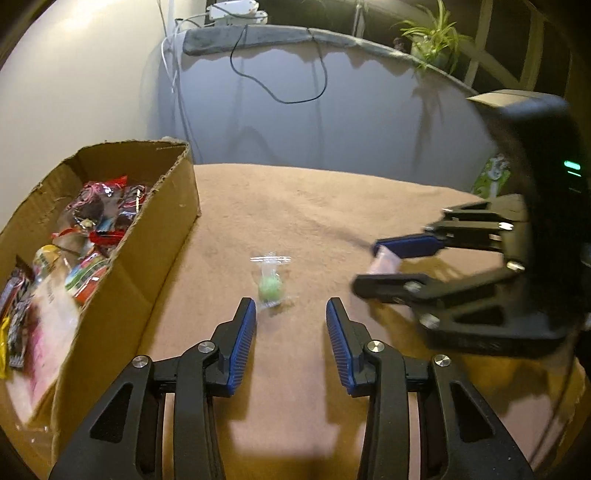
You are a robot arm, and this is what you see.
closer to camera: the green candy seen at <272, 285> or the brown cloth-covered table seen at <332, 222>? The green candy.
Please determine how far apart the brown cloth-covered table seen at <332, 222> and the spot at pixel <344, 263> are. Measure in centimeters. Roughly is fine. 4 cm.
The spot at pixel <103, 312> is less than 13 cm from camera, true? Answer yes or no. Yes.
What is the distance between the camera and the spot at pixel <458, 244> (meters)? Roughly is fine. 0.13 m.
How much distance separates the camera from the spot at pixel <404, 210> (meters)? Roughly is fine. 0.22 m.
